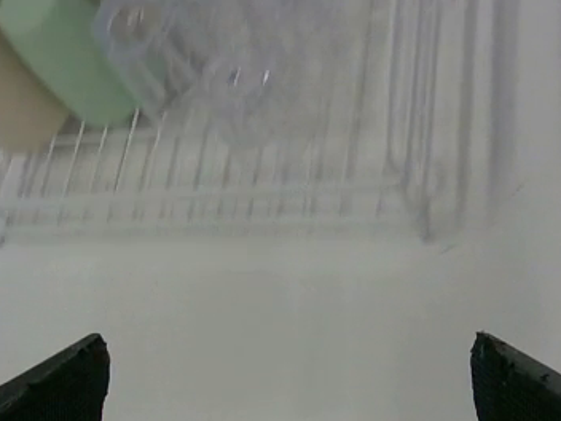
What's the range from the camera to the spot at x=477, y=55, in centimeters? I'd estimate 48.5 cm.
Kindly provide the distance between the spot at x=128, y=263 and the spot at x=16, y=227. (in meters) Looks like 0.138 m.
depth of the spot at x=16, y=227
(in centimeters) Close to 58.5 cm.
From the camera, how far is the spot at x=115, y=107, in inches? Looks like 20.7 in.
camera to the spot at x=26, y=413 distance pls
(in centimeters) The spot at x=26, y=413 sits about 10.2 cm away.
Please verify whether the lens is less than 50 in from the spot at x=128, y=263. Yep.
